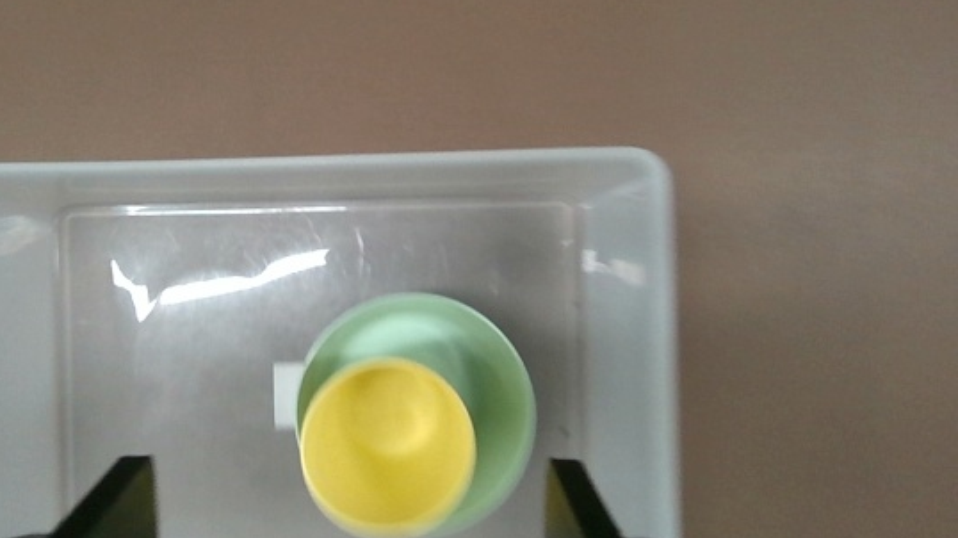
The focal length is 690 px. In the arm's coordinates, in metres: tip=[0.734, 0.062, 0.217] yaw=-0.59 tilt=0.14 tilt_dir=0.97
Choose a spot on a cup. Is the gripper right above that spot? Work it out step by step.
Cup: pixel (389, 446)
Spot straight below the gripper: (371, 399)
Error right in the picture ≈ 0.008 m
Error up in the picture ≈ -0.022 m
Picture right, in the arm's axes = (cos(yaw), sin(yaw)) = (cos(-0.59), sin(-0.59)) = (0.831, -0.556)
Picture up, in the arm's axes = (-sin(yaw), cos(yaw)) = (0.556, 0.831)
Move = error right * picture right + error up * picture up = 0.008 * (0.831, -0.556) + (-0.022) * (0.556, 0.831) = (-0.006, -0.023) m
Goal = tip + move = (0.734, 0.062) + (-0.006, -0.023) = (0.728, 0.039) m
Distance to move = sqrt((-0.006)^2 + (-0.023)^2) = 0.024 m
Lined up (within 0.02 m)? 0.024 >= 0.02, so no
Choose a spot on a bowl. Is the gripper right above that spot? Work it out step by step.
Bowl: pixel (504, 378)
Spot straight below the gripper: (371, 399)
Error right in the picture ≈ 0.065 m
Error up in the picture ≈ 0.004 m
Picture right, in the arm's axes = (cos(yaw), sin(yaw)) = (cos(-0.59), sin(-0.59)) = (0.831, -0.556)
Picture up, in the arm's axes = (-sin(yaw), cos(yaw)) = (0.556, 0.831)
Move = error right * picture right + error up * picture up = 0.065 * (0.831, -0.556) + 0.004 * (0.556, 0.831) = (0.056, -0.033) m
Goal = tip + move = (0.734, 0.062) + (0.056, -0.033) = (0.790, 0.029) m
Distance to move = sqrt(0.056^2 + (-0.033)^2) = 0.065 m
Lined up (within 0.02 m)? 0.065 >= 0.02, so no
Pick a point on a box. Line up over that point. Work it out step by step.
Box: pixel (291, 164)
Spot straight below the gripper: (371, 399)
Error right in the picture ≈ -0.032 m
Error up in the picture ≈ 0.103 m
Picture right, in the arm's axes = (cos(yaw), sin(yaw)) = (cos(-0.59), sin(-0.59)) = (0.831, -0.556)
Picture up, in the arm's axes = (-sin(yaw), cos(yaw)) = (0.556, 0.831)
Move = error right * picture right + error up * picture up = -0.032 * (0.831, -0.556) + 0.103 * (0.556, 0.831) = (0.031, 0.103) m
Goal = tip + move = (0.734, 0.062) + (0.031, 0.103) = (0.765, 0.165) m
Distance to move = sqrt(0.031^2 + 0.103^2) = 0.108 m
Lined up already (within 0.02 m)? 0.108 >= 0.02, so no
